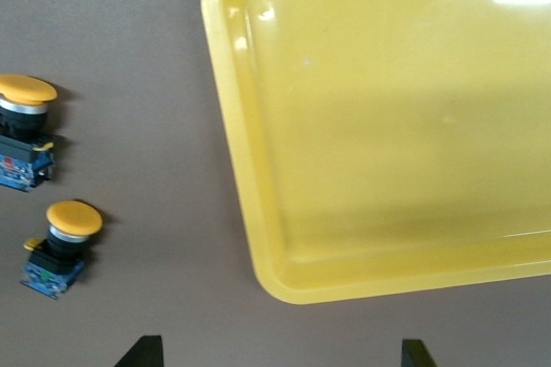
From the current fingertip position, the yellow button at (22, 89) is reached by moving 7.4in to the left, 4.8in up and 5.1in forward.
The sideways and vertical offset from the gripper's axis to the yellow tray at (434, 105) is 4.2in to the right and 4.5in up.
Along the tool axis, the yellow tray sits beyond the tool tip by 6.3in.
